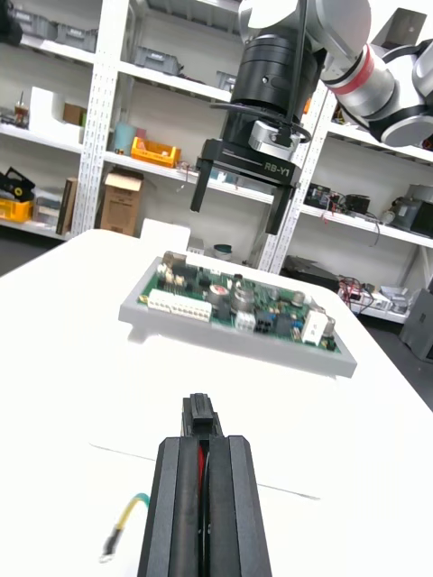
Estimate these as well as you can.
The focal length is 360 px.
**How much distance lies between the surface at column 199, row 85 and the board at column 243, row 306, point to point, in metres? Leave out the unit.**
2.404

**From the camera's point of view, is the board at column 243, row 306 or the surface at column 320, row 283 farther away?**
surface at column 320, row 283

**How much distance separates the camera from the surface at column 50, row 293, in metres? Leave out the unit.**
0.594

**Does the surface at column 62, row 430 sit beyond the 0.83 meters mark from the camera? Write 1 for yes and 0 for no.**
0

